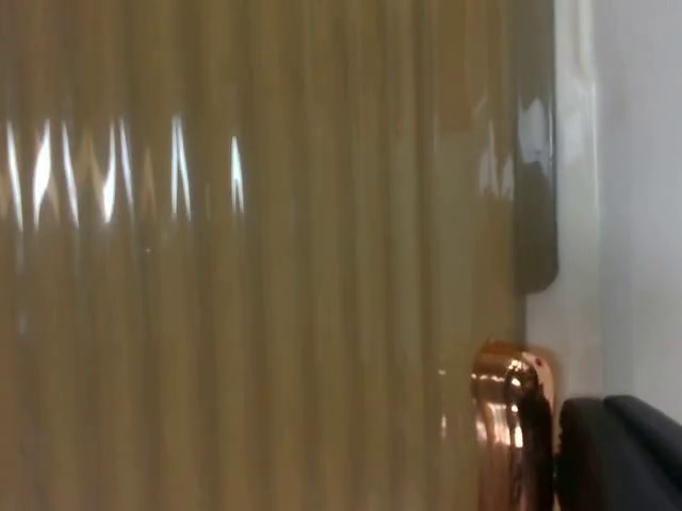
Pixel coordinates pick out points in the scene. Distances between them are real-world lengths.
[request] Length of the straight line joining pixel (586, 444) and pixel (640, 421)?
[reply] 0.011 meters
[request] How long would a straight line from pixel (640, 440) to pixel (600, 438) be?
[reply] 0.006 meters
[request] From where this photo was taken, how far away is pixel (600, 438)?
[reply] 0.100 meters
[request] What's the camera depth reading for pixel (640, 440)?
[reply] 0.100 meters
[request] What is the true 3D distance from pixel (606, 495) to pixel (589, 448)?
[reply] 0.014 meters
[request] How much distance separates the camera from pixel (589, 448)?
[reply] 0.100 meters
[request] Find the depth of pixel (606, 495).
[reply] 0.086 meters
